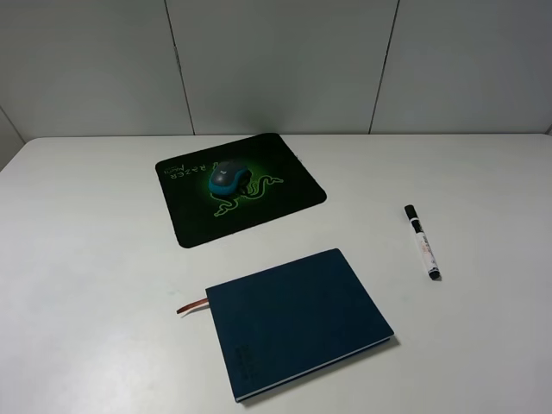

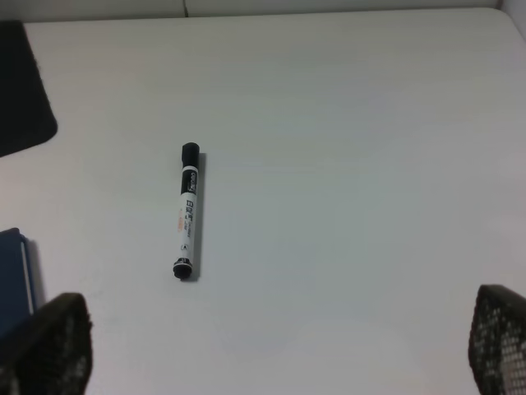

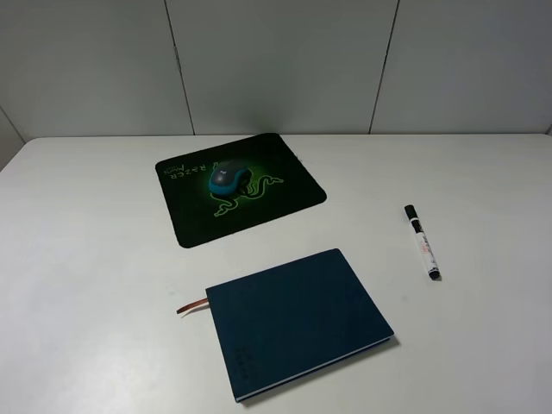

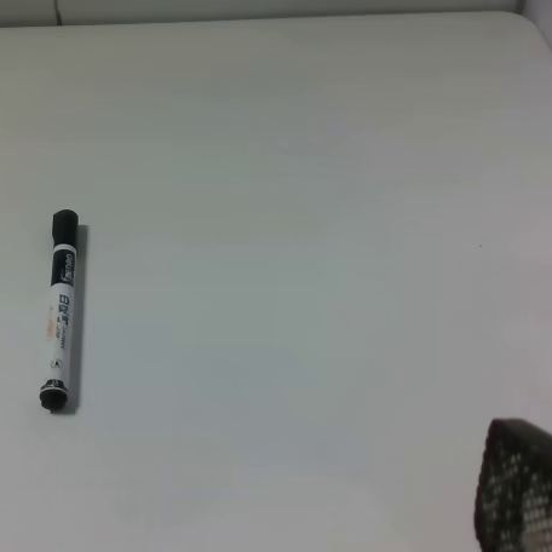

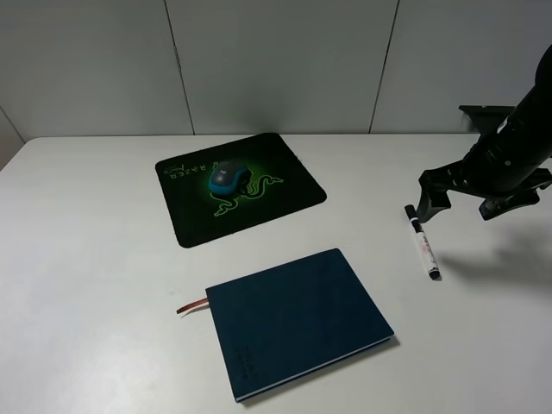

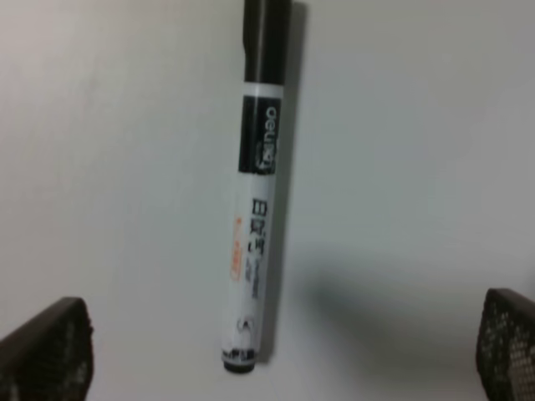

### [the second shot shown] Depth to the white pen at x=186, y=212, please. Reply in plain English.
Approximately 0.430 m.

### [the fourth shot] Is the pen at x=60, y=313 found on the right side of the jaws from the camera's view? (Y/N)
N

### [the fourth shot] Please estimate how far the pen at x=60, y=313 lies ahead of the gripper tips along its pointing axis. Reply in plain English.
0.295 m from the fingertips.

